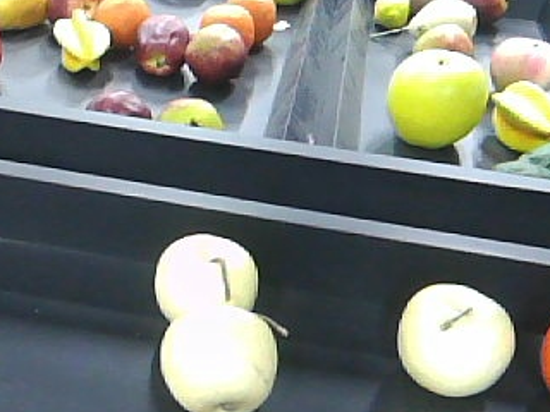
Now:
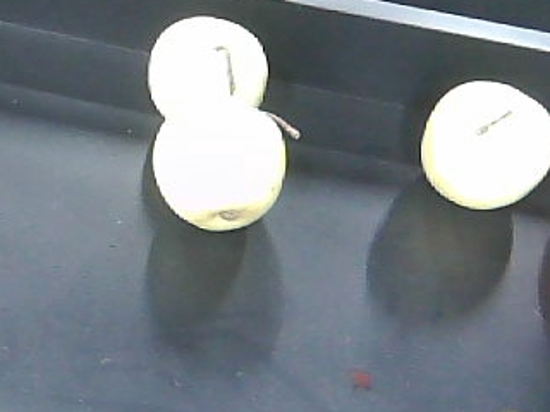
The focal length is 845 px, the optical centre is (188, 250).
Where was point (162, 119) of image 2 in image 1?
[167, 322]
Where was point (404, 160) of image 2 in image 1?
[384, 354]
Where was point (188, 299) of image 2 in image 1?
out of view
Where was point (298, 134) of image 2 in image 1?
[287, 333]
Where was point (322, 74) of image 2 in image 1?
[307, 280]
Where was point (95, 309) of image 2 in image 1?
out of view
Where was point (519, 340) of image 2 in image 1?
out of view
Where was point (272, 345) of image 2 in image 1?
out of view
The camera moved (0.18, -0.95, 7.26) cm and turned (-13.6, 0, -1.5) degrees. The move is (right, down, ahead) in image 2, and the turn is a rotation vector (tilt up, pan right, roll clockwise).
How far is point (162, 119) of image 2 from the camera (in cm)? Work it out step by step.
Same point in image 1: (167, 322)
Lens distortion: small
Without the rotation = (167, 322) rotated by (13.6, 0, 1.5) degrees = (168, 120)
Disparity in x = 168 - 162 = 6 px, too small to triangulate
Estimated depth ~ 62.1 cm
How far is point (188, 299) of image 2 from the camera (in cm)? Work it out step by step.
Same point in image 1: out of view, so can't triangulate
Estimated depth ~ 50.8 cm
